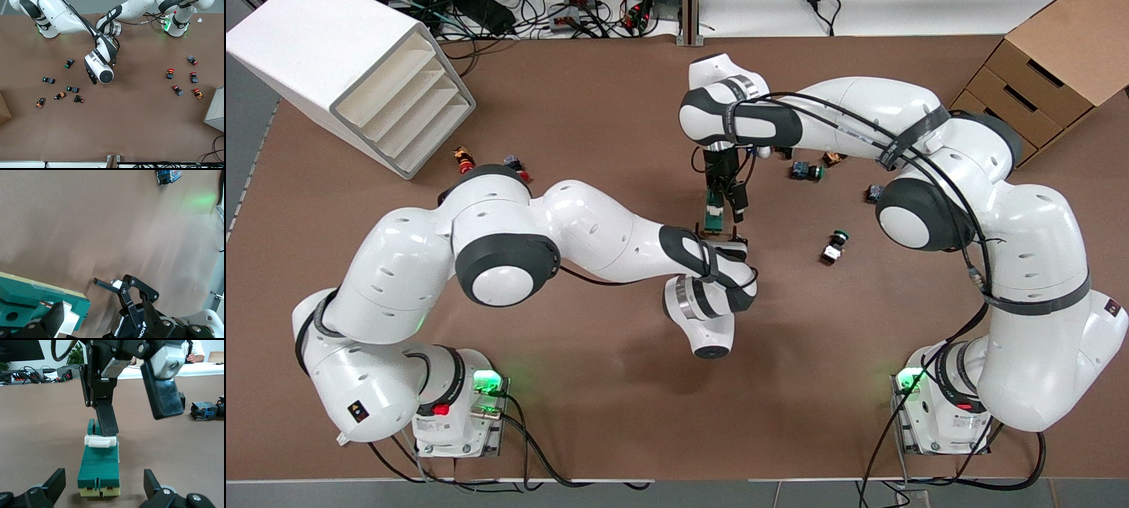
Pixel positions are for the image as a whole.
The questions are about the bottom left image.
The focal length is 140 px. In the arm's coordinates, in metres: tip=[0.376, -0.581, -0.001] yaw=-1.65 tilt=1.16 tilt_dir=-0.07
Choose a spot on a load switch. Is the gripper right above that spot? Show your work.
Load switch: at (99, 462)
Going straight down, the gripper lands at: (104, 476)
Gap right in the picture ≈ -0.004 m
Gap up in the picture ≈ 0.001 m
Picture right, in the arm's axes = (cos(yaw), sin(yaw)) = (cos(-1.65), sin(-1.65)) = (-0.079, -0.997)
Picture up, in the arm's axes = (-sin(yaw), cos(yaw)) = (0.997, -0.079)
Move = gap right × picture right + gap up × picture up = -0.004 × (-0.079, -0.997) + 0.001 × (0.997, -0.079) = (0.001, 0.004) m
Target = tip + move = (0.376, -0.581) + (0.001, 0.004) = (0.377, -0.577) m
Distance to move = √(0.001² + 0.004²) = 0.004 m
Lined up (within 0.02 m)? 0.004 < 0.02, so yes
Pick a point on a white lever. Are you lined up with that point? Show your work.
White lever: at (100, 440)
Going straight down, the gripper lands at: (104, 476)
Gap right in the picture ≈ -0.004 m
Gap up in the picture ≈ 0.024 m
Picture right, in the arm's axes = (cos(yaw), sin(yaw)) = (cos(-1.65), sin(-1.65)) = (-0.079, -0.997)
Picture up, in the arm's axes = (-sin(yaw), cos(yaw)) = (0.997, -0.079)
Move = gap right × picture right + gap up × picture up = -0.004 × (-0.079, -0.997) + 0.024 × (0.997, -0.079) = (0.024, 0.002) m
Target = tip + move = (0.376, -0.581) + (0.024, 0.002) = (0.400, -0.579) m
Distance to move = √(0.024² + 0.002²) = 0.024 m
Lined up (within 0.02 m)? 0.024 ≥ 0.02, so no
